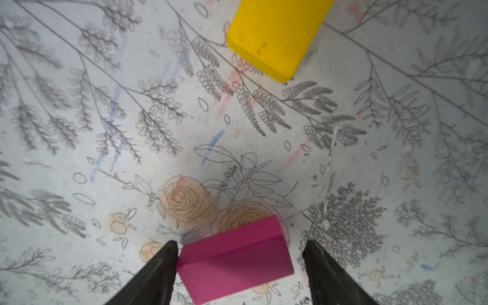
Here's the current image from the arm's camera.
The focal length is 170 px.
**Question:** Which way is the magenta block at (241,258) from the hand, and how far along each of the hand's axes?
**Answer:** Left: 1 millimetre; down: 1 millimetre; back: 4 millimetres.

